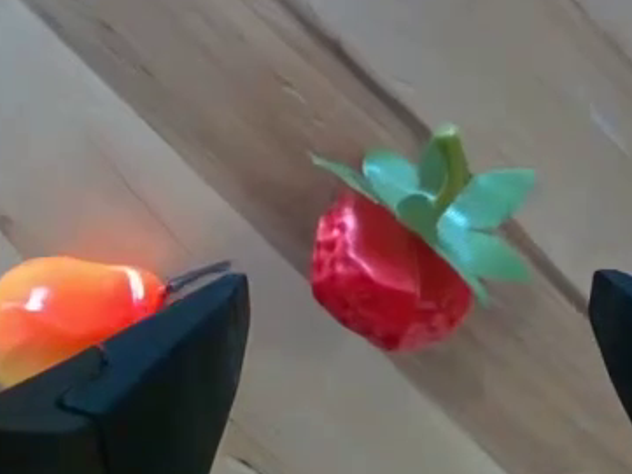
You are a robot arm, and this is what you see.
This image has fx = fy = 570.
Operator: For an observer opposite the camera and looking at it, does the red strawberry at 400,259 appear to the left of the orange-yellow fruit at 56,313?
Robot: yes
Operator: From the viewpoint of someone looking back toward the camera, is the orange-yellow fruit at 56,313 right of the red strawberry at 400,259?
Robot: yes
